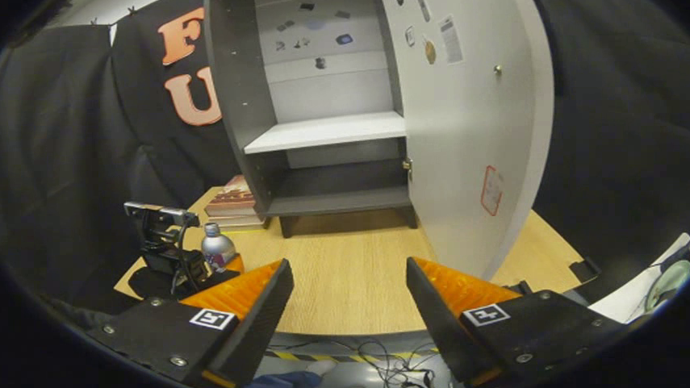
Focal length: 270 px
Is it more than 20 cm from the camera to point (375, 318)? yes
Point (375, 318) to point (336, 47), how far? about 90.0 cm
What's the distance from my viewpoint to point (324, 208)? about 68.9 cm
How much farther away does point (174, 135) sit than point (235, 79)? about 30.0 cm
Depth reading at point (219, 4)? about 37.6 cm
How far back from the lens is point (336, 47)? about 74.5 cm
